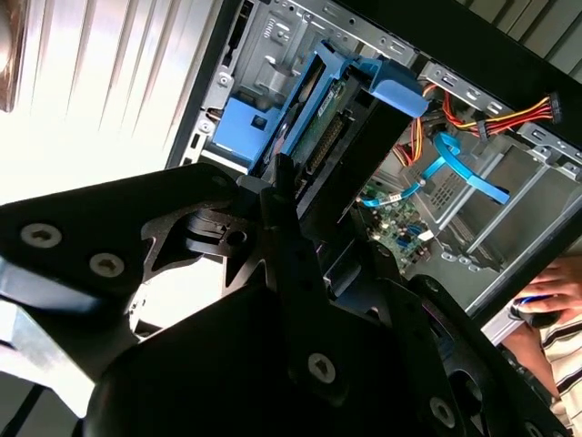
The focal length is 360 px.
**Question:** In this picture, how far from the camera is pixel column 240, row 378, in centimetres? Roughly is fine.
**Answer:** 6cm

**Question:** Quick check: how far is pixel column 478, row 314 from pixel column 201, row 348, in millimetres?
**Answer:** 384mm

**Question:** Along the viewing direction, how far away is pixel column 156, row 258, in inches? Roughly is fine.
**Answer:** 4in

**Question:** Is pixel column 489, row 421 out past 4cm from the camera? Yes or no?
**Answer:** yes

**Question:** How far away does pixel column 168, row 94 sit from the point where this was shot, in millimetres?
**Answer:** 426mm

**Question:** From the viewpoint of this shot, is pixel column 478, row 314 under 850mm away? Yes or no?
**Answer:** yes

